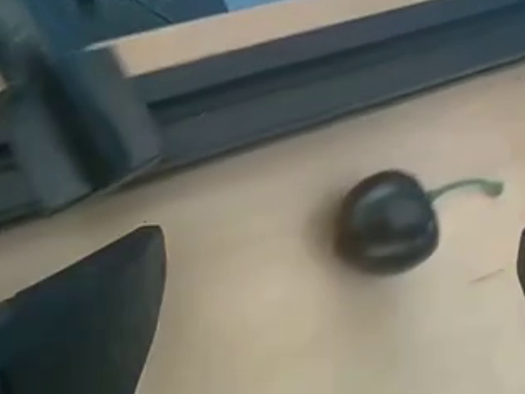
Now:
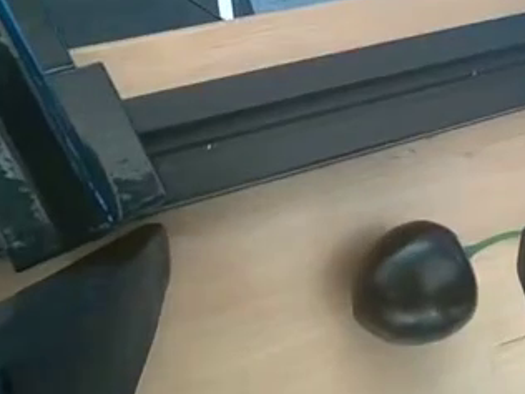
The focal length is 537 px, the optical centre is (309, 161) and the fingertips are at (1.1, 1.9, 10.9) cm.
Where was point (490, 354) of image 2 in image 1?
[460, 290]
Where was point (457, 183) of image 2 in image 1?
[418, 142]
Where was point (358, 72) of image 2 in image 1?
[322, 49]
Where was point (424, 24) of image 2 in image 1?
[374, 6]
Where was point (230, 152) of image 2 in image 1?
[219, 118]
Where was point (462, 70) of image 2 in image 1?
[411, 42]
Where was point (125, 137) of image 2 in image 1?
[134, 106]
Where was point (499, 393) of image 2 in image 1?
[473, 327]
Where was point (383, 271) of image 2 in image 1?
[357, 212]
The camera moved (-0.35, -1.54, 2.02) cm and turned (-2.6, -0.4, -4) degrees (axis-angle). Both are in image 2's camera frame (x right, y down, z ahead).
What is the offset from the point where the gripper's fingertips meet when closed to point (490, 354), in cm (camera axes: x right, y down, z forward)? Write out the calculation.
In image 1: (460, 290)
Lens distortion: small
Without the rotation = (460, 290) rotated by (2.6, 0.4, 4) degrees = (454, 275)
Disparity in y = 275 - 354 = -79 px
Pixels from centre = 275 - 161 = 114 px
Depth = (focal length * move down - pixels from centre * move ahead) / disparity = (537 * (-1.54) - 114 * 2.02) / (-79) = (-826.98 - 230.28) / (-79) = -1057.26 / (-79) = 13.4 cm
Right of the camera = (x - centre x) * depth / focal length = (490 - 309) * 13.4 / 537 = 4.5 cm
Down from the camera = (y - centre y) * depth / focal length = (354 - 161) * 13.4 / 537 = 4.8 cm
Offset = (right, down, depth) - fingertips = (4.5, 4.8, 13.4) - (1.1, 1.9, 10.9) = (3.4, 2.9, 2.5) cm
Between the fingers? no
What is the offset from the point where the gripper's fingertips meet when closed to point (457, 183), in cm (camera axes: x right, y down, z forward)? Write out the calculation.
In image 1: (418, 142)
Lens distortion: small
Without the rotation = (418, 142) rotated by (2.6, 0.4, 4) degrees = (424, 125)
Disparity in y = 125 - 183 = -58 px
Pixels from centre = 125 - 161 = -36 px
Depth = (focal length * move down - pixels from centre * move ahead) / disparity = (537 * (-1.54) - (-36) * 2.02) / (-58) = (-826.98 - (-72.72)) / (-58) = -754.26 / (-58) = 13.0 cm
Right of the camera = (x - centre x) * depth / focal length = (457 - 309) * 13.0 / 537 = 3.6 cm
Down from the camera = (y - centre y) * depth / focal length = (183 - 161) * 13.0 / 537 = 0.5 cm
Offset = (right, down, depth) - fingertips = (3.6, 0.5, 13.0) - (1.1, 1.9, 10.9) = (2.5, -1.4, 2.1) cm
Between the fingers? no
